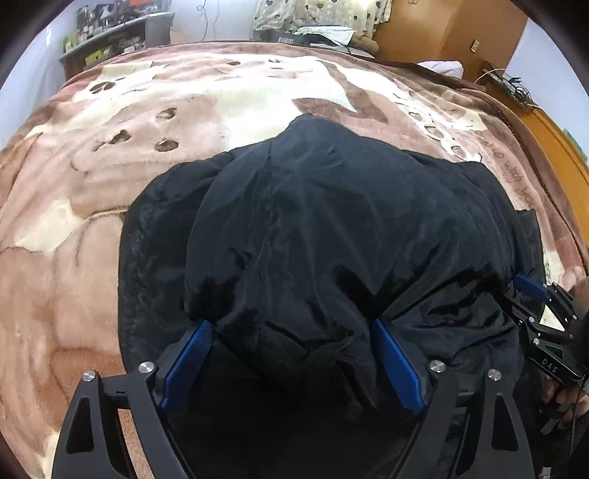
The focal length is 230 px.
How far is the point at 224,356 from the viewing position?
0.325 ft

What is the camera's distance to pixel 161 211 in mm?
120

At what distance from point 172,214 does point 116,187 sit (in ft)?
0.430

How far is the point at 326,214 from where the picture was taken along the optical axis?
0.101m

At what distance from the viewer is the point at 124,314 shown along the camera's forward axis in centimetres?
10.5

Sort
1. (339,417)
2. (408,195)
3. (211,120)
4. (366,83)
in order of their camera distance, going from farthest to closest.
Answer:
(366,83)
(211,120)
(408,195)
(339,417)

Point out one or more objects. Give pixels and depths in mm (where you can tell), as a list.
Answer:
- black jacket (331, 228): 100 mm
- bed (92, 206)

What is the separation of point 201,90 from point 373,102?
33.7 cm

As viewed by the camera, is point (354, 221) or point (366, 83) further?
point (366, 83)

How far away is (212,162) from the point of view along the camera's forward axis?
5.45 inches

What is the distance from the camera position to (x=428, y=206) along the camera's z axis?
0.357ft

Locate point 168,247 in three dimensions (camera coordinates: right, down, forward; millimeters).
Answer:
(-70, -6, 115)

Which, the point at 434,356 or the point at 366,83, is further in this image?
the point at 366,83

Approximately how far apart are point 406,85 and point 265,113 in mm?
732

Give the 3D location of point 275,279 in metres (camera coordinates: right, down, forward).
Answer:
(-0.007, 0.010, 0.098)

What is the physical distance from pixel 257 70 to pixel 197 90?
16.5cm

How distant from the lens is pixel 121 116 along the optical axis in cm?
23.0

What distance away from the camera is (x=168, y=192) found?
124 mm
